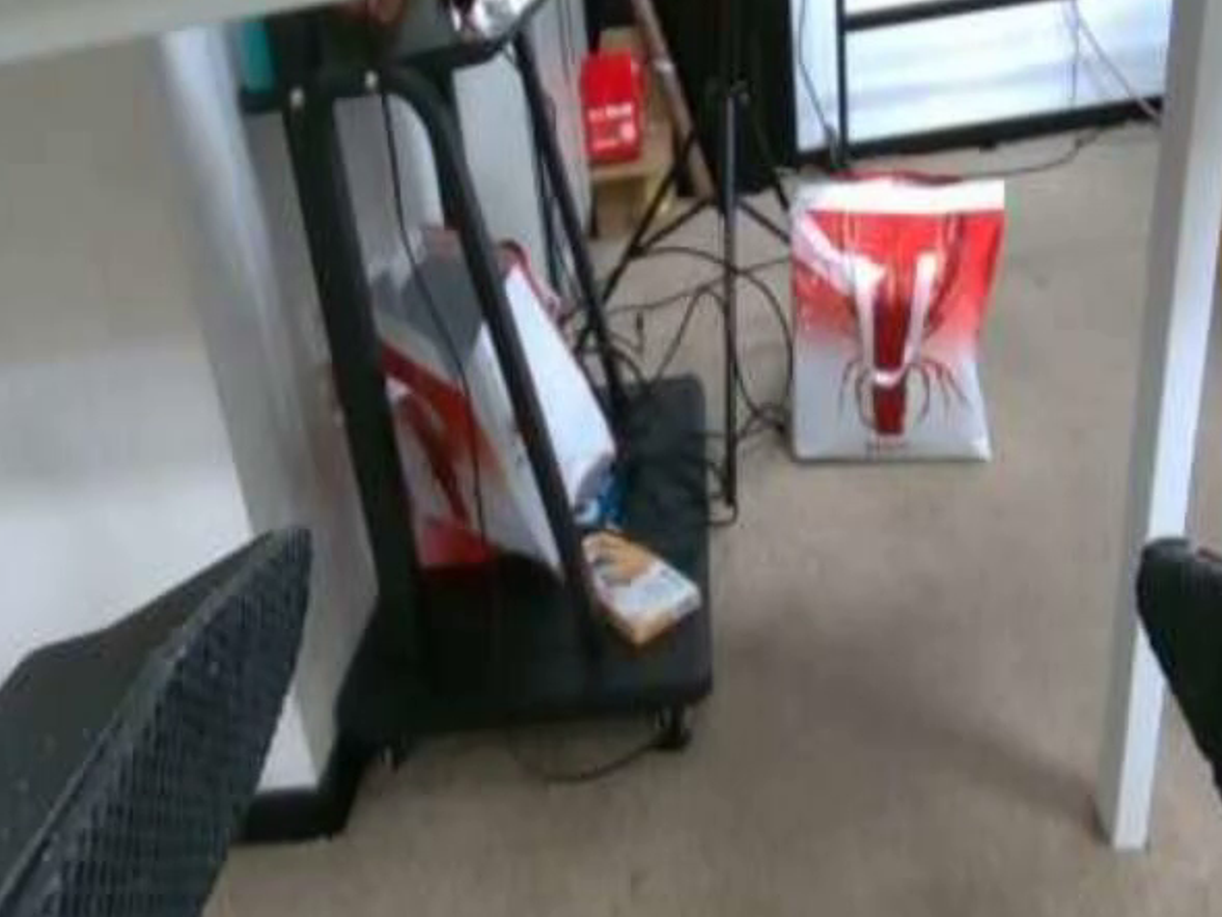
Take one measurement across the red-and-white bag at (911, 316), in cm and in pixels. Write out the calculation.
True span ≈ 26.0 cm
Edge pixels: (794, 315), (983, 317)
Span in pixels = √((983 - 794)² + (317 - 315)²) = 189 px
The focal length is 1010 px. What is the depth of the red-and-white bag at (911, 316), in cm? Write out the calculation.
Depth = focal length × true span / span in pixels = 1010 × 26.0 / 189 = 138.9 cm
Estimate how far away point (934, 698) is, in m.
1.103
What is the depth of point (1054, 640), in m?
1.148
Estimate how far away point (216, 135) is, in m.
0.915
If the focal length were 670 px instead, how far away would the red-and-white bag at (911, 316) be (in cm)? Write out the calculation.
Depth = focal length × true span / span in pixels = 670 × 26.0 / 189 = 92.2 cm
